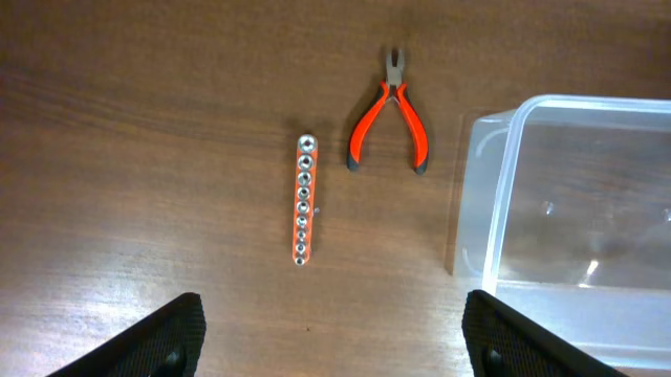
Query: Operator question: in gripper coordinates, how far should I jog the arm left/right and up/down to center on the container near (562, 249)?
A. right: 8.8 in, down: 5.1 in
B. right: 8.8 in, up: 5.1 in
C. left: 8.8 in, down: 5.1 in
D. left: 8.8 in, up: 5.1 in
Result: A
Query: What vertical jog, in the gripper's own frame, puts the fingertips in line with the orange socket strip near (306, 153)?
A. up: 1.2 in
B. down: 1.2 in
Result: B
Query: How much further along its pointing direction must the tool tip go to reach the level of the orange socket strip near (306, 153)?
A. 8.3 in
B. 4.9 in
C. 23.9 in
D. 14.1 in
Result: A
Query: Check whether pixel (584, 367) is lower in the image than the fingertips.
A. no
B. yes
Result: B
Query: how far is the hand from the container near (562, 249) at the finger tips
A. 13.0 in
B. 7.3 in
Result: A
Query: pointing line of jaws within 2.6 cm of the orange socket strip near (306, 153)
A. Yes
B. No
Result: B
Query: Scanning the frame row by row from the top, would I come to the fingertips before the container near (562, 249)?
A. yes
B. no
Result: B
